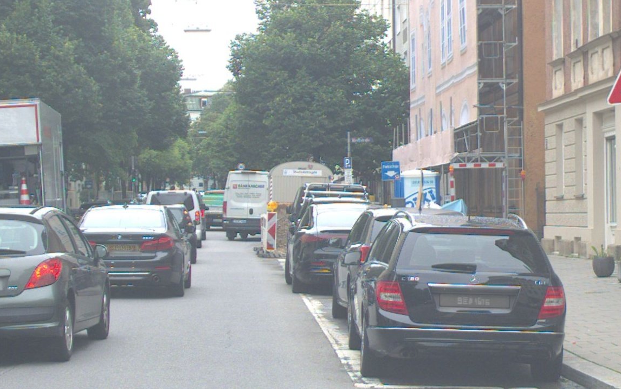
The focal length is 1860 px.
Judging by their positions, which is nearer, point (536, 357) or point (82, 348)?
point (536, 357)

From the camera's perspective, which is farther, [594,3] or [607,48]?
[594,3]

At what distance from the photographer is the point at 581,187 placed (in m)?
46.1

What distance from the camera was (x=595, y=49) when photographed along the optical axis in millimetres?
42043

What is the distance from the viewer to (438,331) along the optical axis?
15.4 m

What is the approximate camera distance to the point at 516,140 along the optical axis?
5735 cm

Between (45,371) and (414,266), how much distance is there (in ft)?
11.5

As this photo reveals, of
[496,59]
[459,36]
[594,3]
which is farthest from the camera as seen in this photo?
[459,36]

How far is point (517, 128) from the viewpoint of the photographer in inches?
2203

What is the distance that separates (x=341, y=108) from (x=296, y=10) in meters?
5.45

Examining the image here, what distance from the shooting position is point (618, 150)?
134ft

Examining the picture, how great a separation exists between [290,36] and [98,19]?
619 inches

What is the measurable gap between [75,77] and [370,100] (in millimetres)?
20806

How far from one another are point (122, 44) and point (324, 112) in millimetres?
15273

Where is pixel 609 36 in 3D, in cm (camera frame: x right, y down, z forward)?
(658, -345, 4084)

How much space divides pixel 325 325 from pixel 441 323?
6999mm

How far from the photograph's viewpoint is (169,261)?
28.2m

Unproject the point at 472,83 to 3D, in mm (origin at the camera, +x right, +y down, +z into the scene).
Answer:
(4859, -3318, 55766)

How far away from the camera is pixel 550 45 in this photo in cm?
5091

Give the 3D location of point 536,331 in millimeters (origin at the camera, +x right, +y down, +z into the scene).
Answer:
(1877, 1127, 15347)

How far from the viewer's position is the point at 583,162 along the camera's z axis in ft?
146

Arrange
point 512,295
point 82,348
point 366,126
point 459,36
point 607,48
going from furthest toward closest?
point 366,126 > point 459,36 > point 607,48 > point 82,348 > point 512,295

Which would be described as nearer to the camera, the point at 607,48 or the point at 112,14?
the point at 607,48
